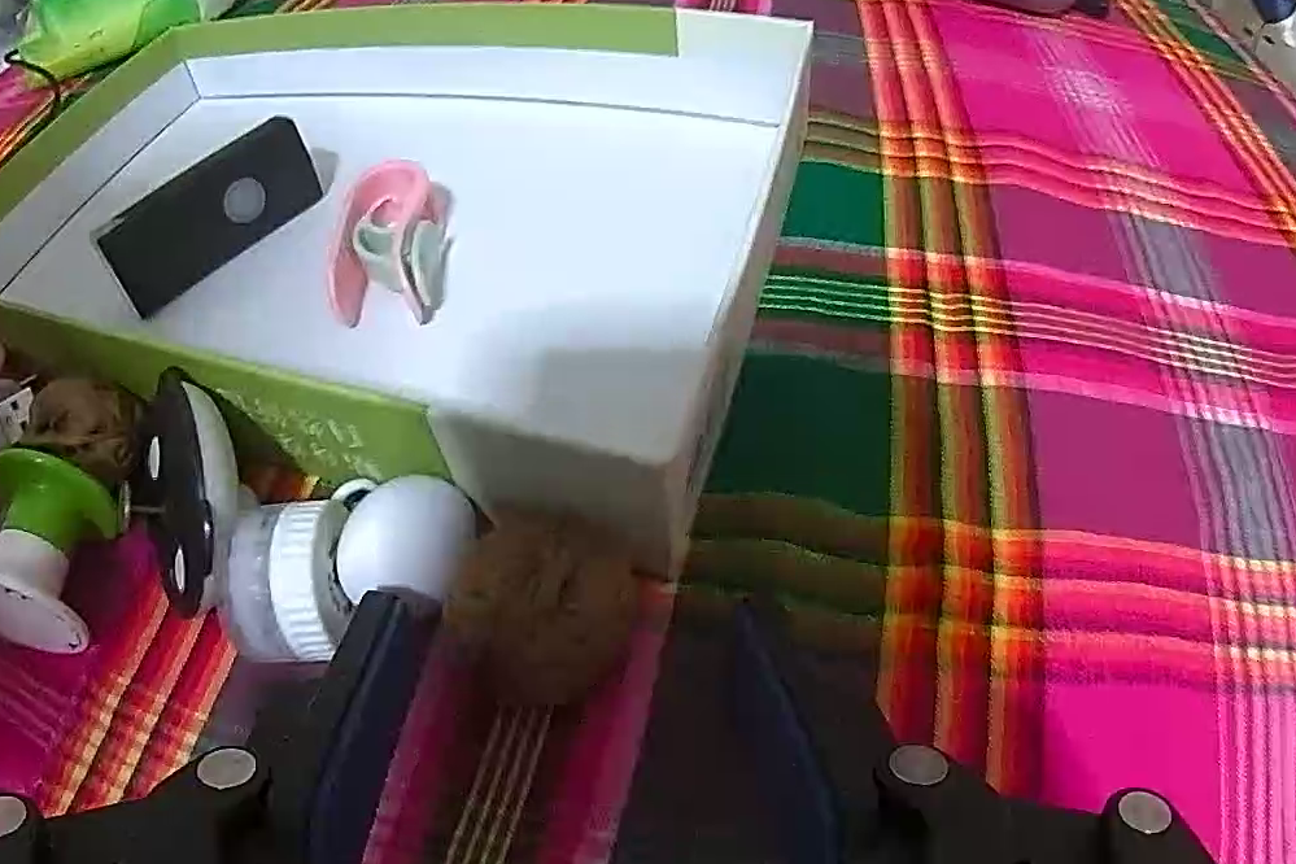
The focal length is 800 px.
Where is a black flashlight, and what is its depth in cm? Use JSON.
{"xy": [212, 214], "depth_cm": 20.1}
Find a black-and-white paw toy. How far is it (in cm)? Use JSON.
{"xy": [283, 542], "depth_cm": 12.0}
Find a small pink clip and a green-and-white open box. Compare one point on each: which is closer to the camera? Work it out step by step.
Small pink clip: pixel (393, 244), depth ≈ 18.4 cm
Green-and-white open box: pixel (633, 478), depth ≈ 11.6 cm
Depths: 11.6 < 18.4
Closer: green-and-white open box
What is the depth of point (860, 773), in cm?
7.5
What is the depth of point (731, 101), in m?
0.219
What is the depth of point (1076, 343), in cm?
15.6
